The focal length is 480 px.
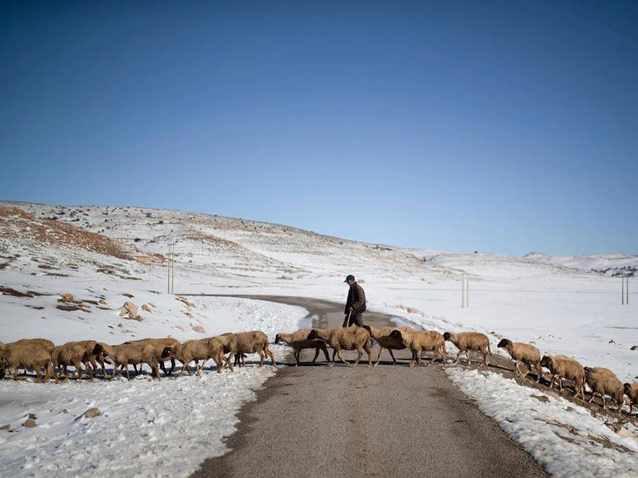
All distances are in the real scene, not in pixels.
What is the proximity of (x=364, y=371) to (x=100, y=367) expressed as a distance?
8.47 metres

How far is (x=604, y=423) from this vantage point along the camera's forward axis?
416 inches

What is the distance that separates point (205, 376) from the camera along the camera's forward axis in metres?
13.3

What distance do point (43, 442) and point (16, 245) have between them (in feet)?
174

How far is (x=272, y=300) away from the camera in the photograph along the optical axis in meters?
45.7

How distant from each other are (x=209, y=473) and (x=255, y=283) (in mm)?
68092

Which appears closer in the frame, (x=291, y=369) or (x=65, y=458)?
(x=65, y=458)

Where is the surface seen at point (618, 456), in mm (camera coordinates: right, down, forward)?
(4622, 3360, 7460)

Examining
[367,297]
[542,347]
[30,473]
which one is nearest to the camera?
[30,473]

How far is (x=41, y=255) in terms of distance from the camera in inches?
2066

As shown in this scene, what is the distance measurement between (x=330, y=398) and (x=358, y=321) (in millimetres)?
7527

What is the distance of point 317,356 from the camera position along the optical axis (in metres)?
15.9

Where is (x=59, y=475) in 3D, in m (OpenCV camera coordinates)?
(-3.45, 3.16, 6.43)

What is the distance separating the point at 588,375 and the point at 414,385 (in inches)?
230

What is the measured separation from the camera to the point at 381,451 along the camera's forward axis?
7207mm

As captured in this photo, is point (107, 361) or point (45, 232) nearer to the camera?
point (107, 361)

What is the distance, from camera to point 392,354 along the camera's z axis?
1616 cm

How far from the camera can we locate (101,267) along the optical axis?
190ft

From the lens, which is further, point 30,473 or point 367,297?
point 367,297

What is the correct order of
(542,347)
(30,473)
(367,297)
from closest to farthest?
(30,473) → (542,347) → (367,297)

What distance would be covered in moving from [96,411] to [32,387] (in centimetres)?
359

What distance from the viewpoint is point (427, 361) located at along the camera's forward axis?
50.4 feet

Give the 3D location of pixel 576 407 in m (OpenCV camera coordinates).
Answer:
(6.25, 4.09, 11.75)
